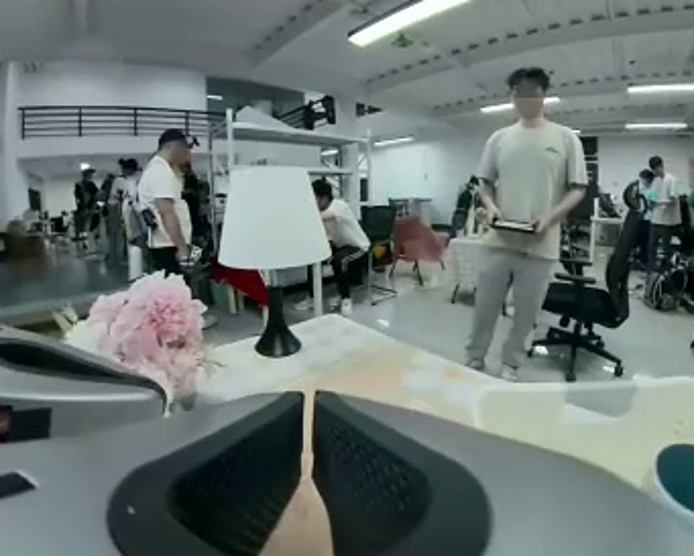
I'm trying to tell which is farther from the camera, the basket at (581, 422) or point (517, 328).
Point (517, 328) is further away.
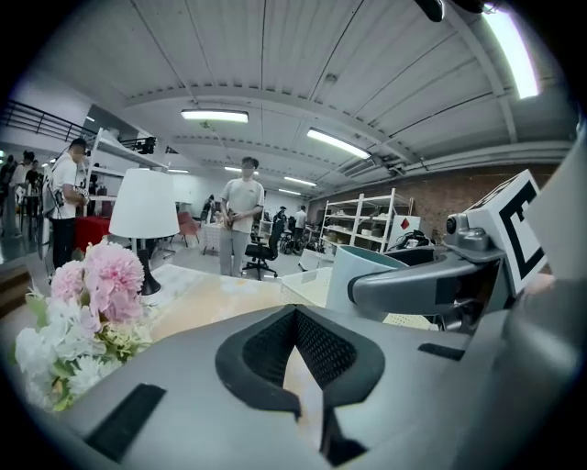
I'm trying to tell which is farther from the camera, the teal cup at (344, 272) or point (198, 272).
Point (198, 272) is further away.
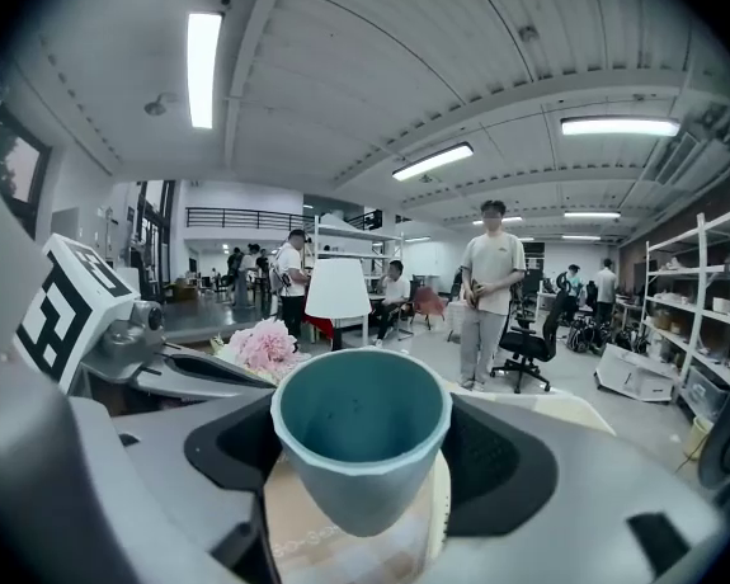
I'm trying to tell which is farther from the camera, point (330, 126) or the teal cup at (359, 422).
Point (330, 126) is further away.
